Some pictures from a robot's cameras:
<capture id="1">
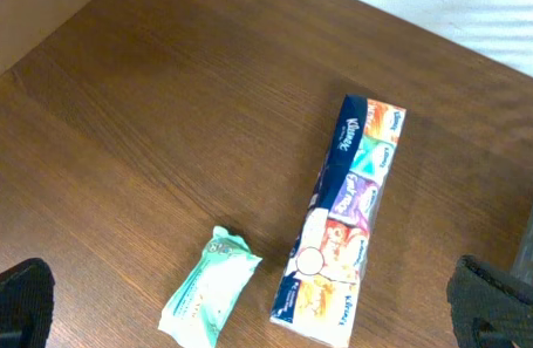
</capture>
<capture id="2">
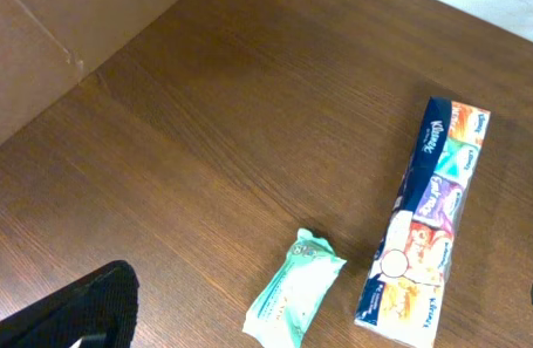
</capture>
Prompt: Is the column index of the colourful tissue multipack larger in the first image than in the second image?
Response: No

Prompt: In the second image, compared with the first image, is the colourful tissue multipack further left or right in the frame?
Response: Right

